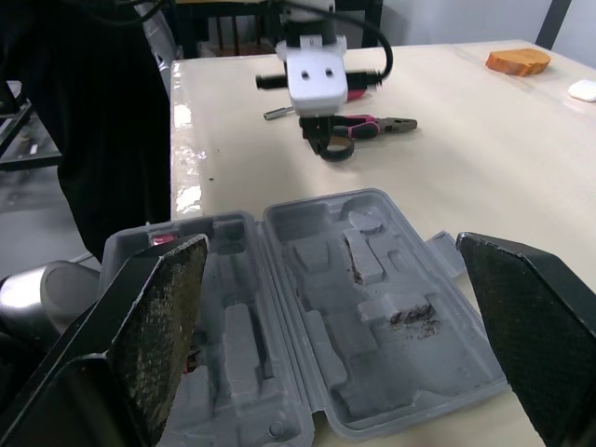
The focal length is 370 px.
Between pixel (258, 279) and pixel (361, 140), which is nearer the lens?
That's pixel (258, 279).

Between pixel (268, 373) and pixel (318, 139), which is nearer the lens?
That's pixel (268, 373).

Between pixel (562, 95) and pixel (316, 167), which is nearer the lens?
That's pixel (316, 167).

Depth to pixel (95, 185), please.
About 820 mm from the camera.

